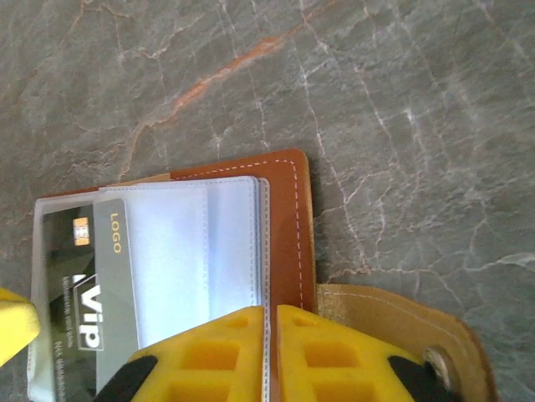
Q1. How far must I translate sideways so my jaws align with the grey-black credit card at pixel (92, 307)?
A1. 2.8 in left

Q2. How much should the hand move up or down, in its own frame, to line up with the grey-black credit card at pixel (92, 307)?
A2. 1.0 in down

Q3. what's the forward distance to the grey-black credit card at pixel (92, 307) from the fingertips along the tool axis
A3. around 1.2 in

